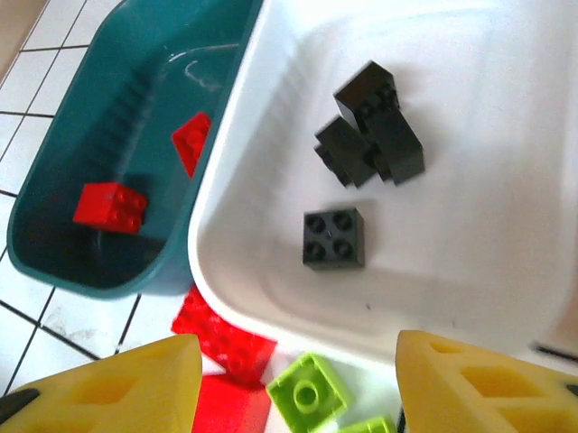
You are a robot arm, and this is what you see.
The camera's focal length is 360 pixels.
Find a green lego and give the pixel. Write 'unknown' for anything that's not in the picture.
x=309, y=392
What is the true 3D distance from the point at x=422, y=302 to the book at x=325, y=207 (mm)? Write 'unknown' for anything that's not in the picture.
unknown
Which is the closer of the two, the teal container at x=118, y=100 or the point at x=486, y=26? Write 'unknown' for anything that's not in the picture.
The point at x=486, y=26
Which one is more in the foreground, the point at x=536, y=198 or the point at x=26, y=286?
The point at x=536, y=198
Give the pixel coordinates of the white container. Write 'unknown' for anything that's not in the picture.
x=470, y=90
